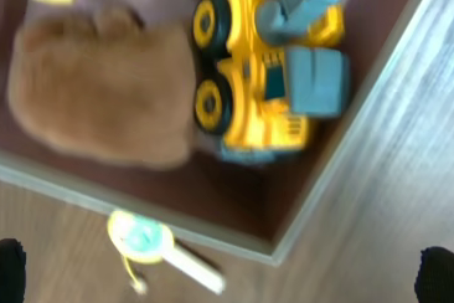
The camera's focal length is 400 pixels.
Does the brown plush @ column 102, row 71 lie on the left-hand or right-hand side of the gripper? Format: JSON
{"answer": "left"}
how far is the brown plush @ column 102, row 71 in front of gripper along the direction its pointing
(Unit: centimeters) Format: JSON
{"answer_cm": 10.9}
